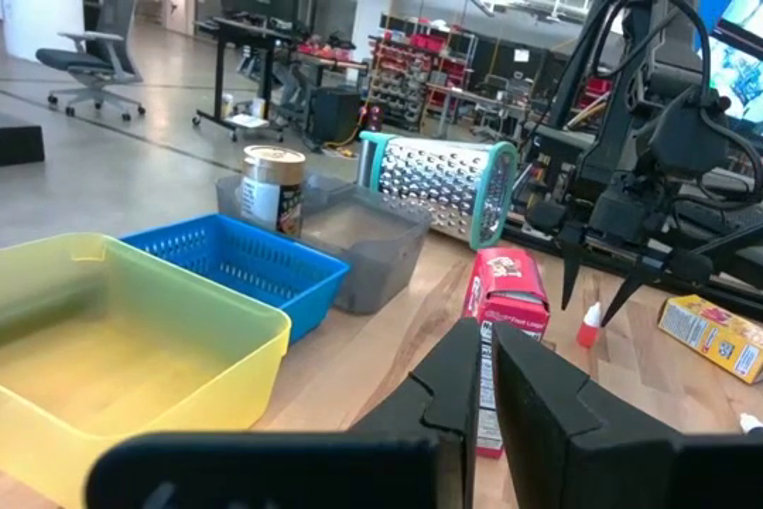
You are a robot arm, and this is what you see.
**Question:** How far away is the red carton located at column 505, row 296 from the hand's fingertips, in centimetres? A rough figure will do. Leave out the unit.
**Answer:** 17

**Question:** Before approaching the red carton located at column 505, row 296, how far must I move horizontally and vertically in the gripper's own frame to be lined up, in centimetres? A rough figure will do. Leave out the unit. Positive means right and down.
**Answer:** (3, 6)

